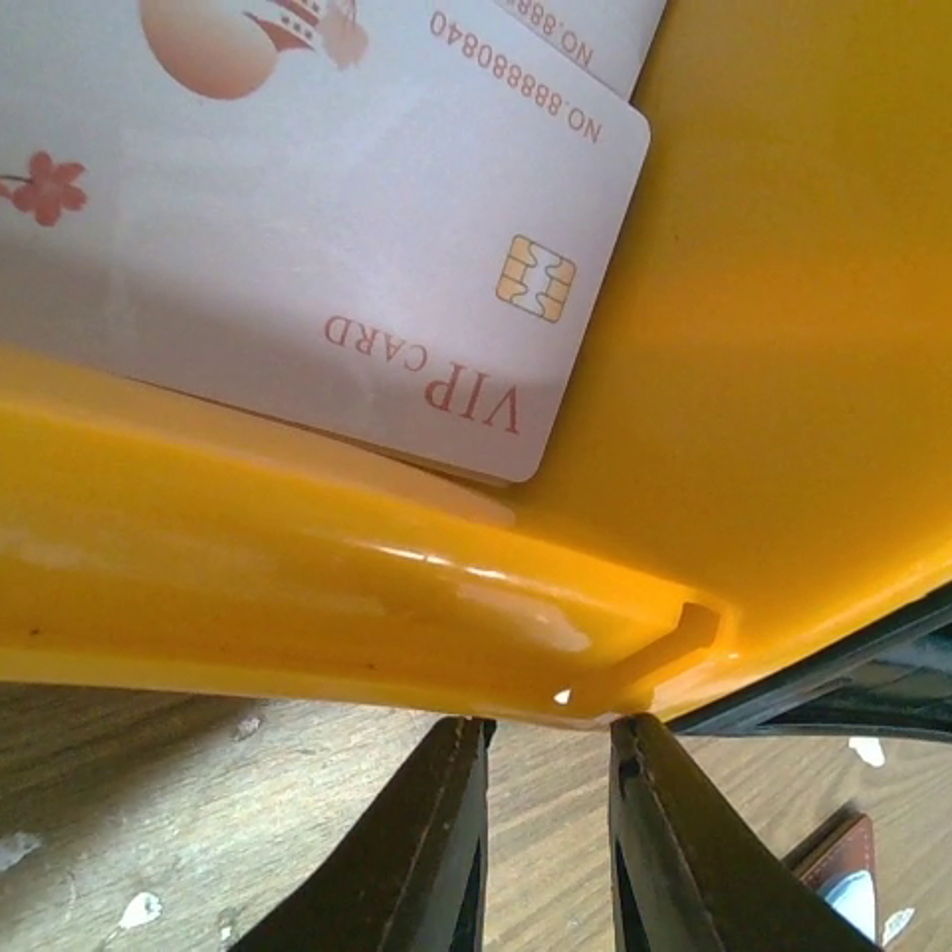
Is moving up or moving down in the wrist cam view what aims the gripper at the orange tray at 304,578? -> up
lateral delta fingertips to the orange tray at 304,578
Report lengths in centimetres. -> left by 1.9
